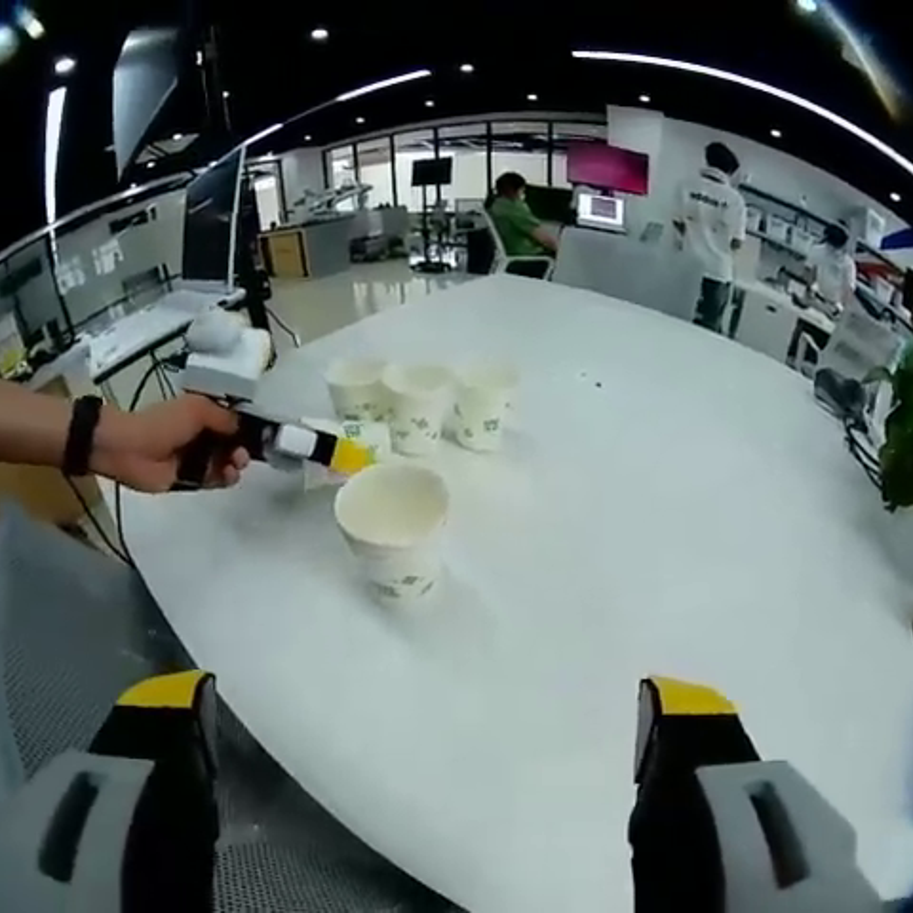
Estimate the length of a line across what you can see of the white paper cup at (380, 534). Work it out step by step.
True span ≈ 5.8 cm
Edge pixels: (343, 534), (440, 534)
Span in the image = 440 − 343 = 97 px
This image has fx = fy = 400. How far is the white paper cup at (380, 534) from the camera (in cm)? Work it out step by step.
Depth = focal length × true span / span in the image = 400 × 5.8 / 97 = 23.9 cm
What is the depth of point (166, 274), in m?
4.24
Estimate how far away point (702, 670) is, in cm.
23.3
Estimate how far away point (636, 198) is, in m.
2.10
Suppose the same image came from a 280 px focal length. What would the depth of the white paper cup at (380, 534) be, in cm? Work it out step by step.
Depth = focal length × true span / span in the image = 280 × 5.8 / 97 = 16.7 cm
